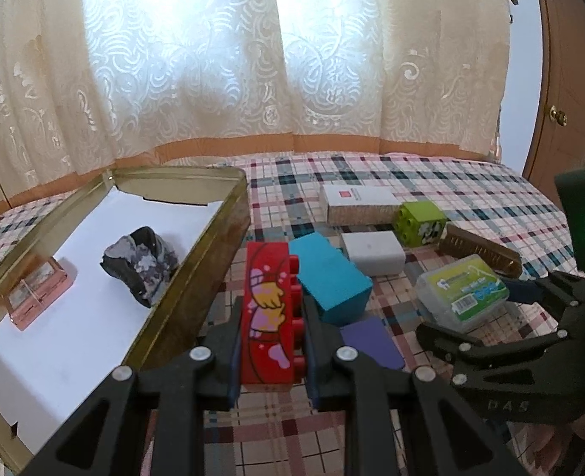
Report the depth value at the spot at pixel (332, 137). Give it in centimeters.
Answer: approximately 38.9 cm
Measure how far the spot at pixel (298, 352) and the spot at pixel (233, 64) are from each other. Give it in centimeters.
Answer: approximately 33.9 cm
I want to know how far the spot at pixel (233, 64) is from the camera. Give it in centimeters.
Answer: approximately 28.1 cm
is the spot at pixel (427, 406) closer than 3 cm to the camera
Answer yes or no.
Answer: no
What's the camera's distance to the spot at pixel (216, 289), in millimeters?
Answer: approximately 182 mm
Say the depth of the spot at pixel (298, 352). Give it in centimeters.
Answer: approximately 9.7 cm
